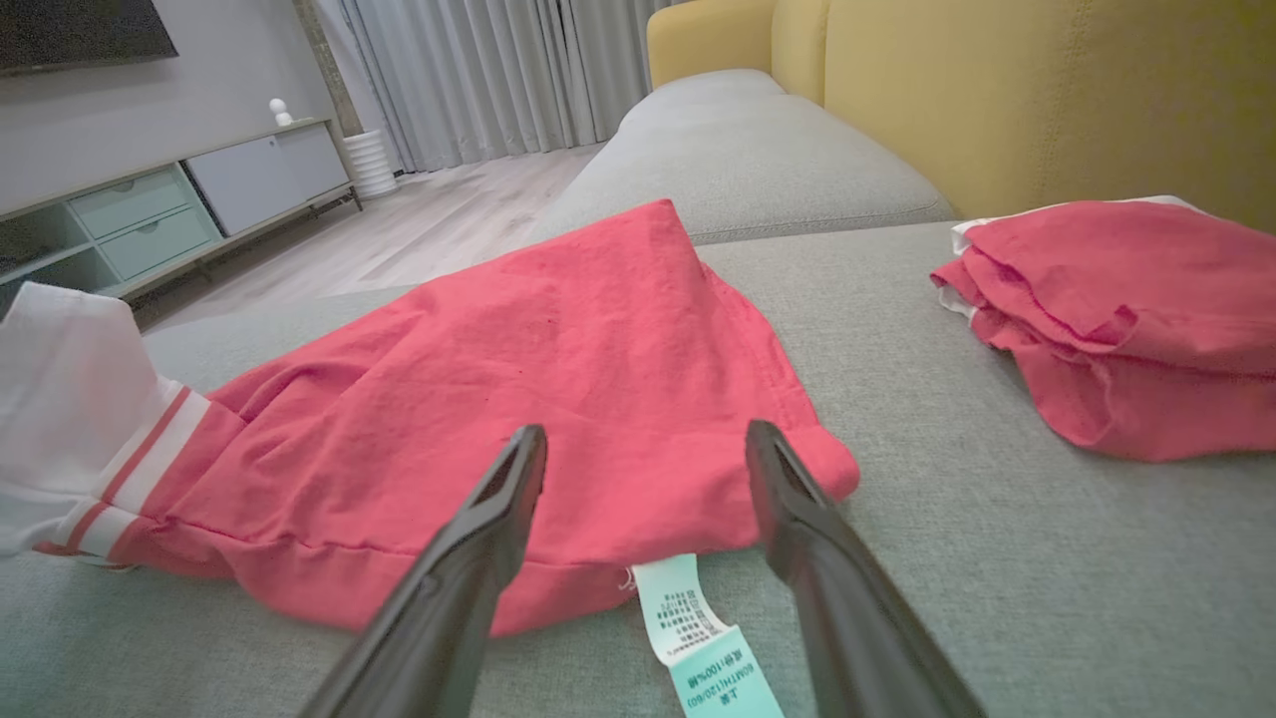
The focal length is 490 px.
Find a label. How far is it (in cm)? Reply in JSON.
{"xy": [702, 649], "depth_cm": 13.9}
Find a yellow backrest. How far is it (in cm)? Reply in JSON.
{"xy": [1057, 101], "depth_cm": 45.1}
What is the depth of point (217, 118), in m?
2.291
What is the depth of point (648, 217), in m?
0.301
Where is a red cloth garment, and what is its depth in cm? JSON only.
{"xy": [1118, 290], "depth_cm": 20.2}
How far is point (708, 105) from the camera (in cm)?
122.2
